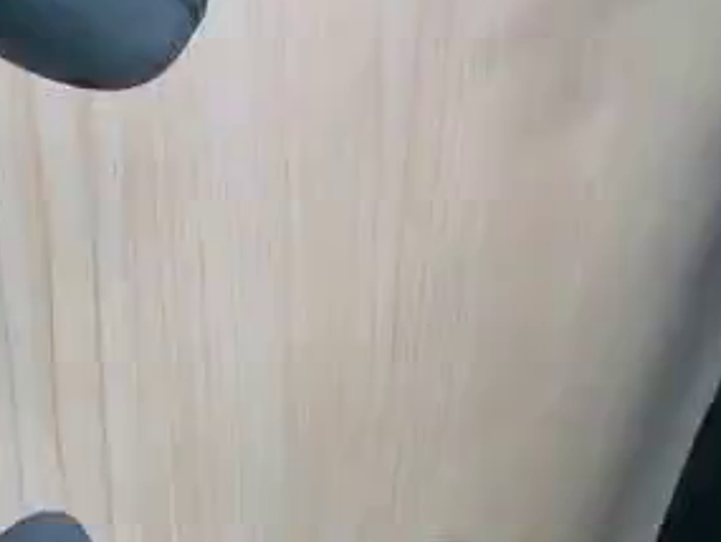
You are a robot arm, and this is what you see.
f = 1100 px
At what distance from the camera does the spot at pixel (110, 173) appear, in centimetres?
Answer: 26.2
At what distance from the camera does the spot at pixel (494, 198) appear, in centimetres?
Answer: 42.1
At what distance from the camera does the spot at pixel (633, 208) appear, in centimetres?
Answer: 53.3
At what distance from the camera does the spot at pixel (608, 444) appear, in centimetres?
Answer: 62.9
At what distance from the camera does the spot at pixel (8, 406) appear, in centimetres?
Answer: 26.2
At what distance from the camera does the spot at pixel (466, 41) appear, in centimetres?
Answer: 36.8
